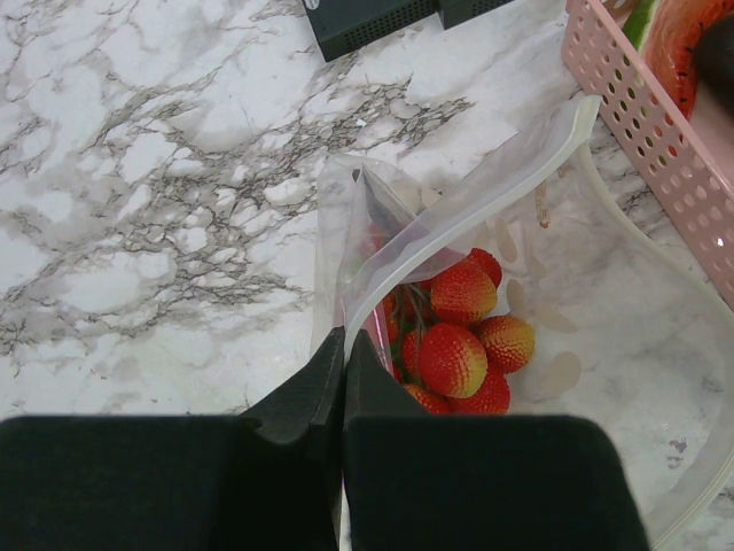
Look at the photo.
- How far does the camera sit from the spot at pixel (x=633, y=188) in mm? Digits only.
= 323
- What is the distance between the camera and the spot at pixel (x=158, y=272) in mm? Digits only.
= 390
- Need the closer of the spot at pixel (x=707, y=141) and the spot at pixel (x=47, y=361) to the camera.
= spot at pixel (x=707, y=141)
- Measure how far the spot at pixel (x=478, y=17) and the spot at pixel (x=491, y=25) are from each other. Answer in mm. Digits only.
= 13
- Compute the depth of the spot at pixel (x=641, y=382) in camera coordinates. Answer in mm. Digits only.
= 306
